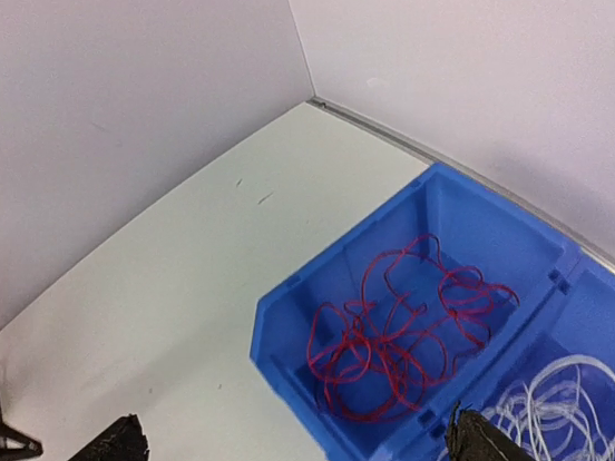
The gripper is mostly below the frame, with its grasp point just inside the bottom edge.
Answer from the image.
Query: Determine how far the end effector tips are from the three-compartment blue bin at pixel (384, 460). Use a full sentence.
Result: Distance from the claw tips to the three-compartment blue bin at pixel (384, 460) is estimated at 5.5 inches.
